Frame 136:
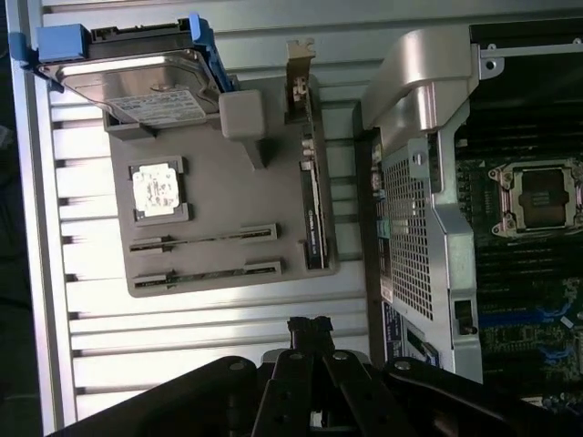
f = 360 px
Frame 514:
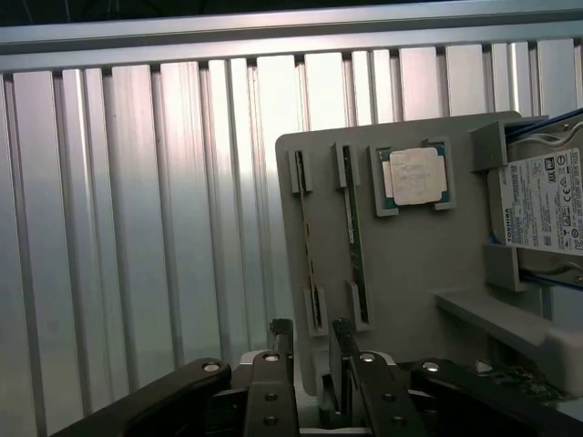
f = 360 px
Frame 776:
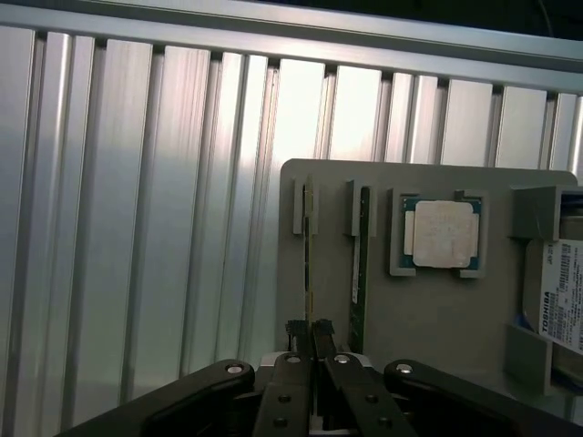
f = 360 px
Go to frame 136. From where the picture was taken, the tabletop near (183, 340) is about 37.3 centimeters away.
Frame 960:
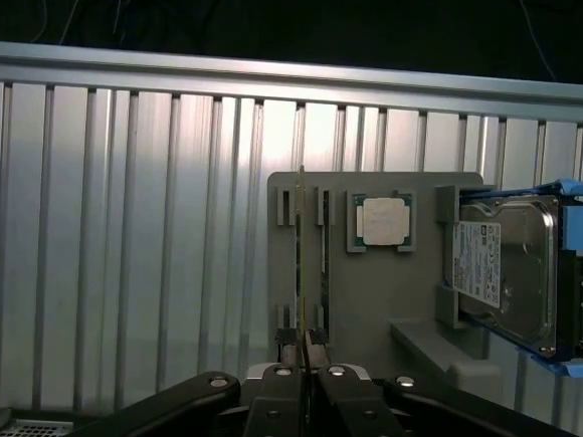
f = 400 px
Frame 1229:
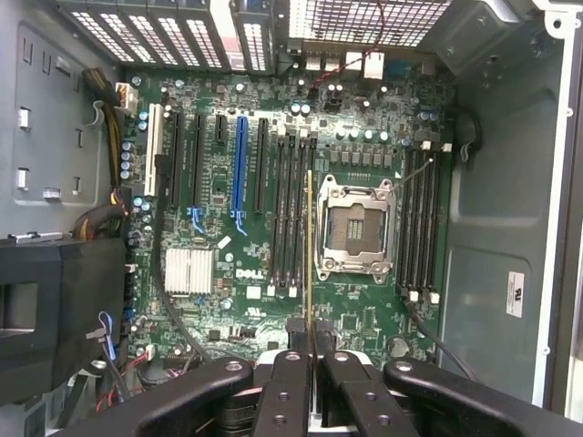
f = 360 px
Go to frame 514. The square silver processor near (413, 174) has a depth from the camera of 28.0 centimeters.
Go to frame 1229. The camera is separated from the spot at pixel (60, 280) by 23.3 centimeters.
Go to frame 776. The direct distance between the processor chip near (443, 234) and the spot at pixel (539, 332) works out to 8.5 centimeters.
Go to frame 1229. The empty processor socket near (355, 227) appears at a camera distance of 35.0 centimeters.
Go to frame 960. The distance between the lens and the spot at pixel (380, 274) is 37.9 centimeters.
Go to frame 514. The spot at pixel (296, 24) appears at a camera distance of 29.5 centimeters.
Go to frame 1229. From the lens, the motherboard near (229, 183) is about 35.0 centimeters away.
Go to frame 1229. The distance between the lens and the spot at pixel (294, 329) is 14.8 centimeters.
